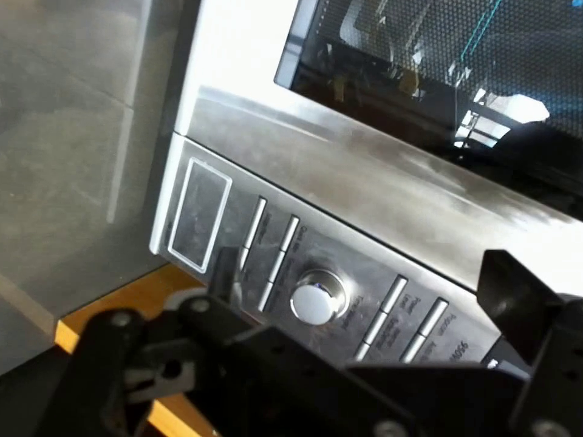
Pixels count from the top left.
> How far does the camera sit from the spot at (x=455, y=331)? (Unit: centimetres)
20.9 cm.
> How far does the camera sit from the spot at (x=190, y=121)? (Unit: centimetres)
25.9 cm.
> How far does the camera sit from the spot at (x=151, y=63)? (Unit: centimetres)
23.8 cm.
> How far does the camera sit from the spot at (x=156, y=280)? (Unit: centimetres)
34.3 cm.
> How far does the camera sit from the spot at (x=345, y=67)? (Unit: centimetres)
20.8 cm.
> How far does the camera sit from the spot at (x=281, y=44)? (Unit: centimetres)
21.8 cm.
> I want to know how far the spot at (x=281, y=44) is from the spot at (x=190, y=121). (Unit: centimetres)
7.4 cm.
